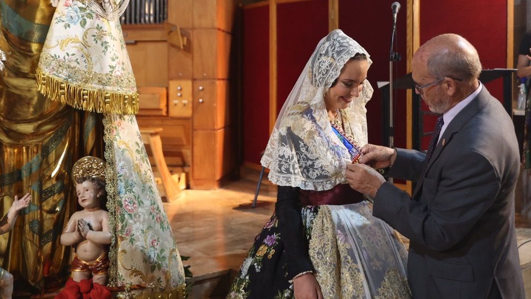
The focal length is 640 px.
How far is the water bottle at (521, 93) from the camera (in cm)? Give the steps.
Edge pixels: (523, 77), (521, 110)
Physical size ≈ 25.4 cm
Apparent size = √((523 − 521)² + (110 − 77)²) = 33 px
Distance from the camera = focal length × physical size / apparent size = 640 × 25.4 / 33 = 492.6 cm
